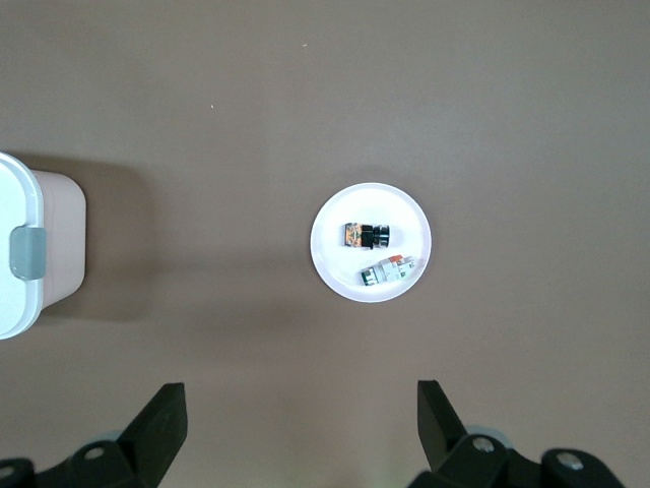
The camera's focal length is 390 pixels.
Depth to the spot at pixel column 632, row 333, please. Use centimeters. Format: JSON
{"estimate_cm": 63.1}
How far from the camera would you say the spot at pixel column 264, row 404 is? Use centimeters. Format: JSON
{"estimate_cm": 65.9}
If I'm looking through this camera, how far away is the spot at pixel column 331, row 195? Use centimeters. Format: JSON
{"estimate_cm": 61.4}
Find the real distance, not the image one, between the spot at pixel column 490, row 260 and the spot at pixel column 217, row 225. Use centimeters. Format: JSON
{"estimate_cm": 43.5}
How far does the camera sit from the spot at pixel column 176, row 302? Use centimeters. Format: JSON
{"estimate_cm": 64.0}
